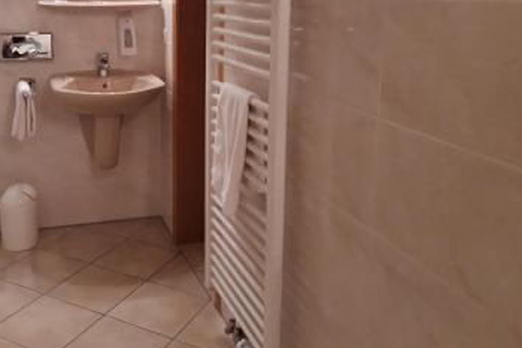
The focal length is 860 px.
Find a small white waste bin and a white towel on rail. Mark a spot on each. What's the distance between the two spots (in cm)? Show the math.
Small white waste bin: pixel (18, 217), depth ≈ 375.3 cm
White towel on rail: pixel (230, 145), depth ≈ 281.6 cm
Gap in the image plane ≈ 91.9 cm
Depth gap = 375.3 - 281.6 = 93.7 cm
Straight-line distance = sqrt(gap in the image plane^2 + depth gap^2) = sqrt(91.9^2 + 93.7^2) = 131.2 cm
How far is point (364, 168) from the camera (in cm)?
225.3
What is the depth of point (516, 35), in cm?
187.1
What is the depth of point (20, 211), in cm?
374.6
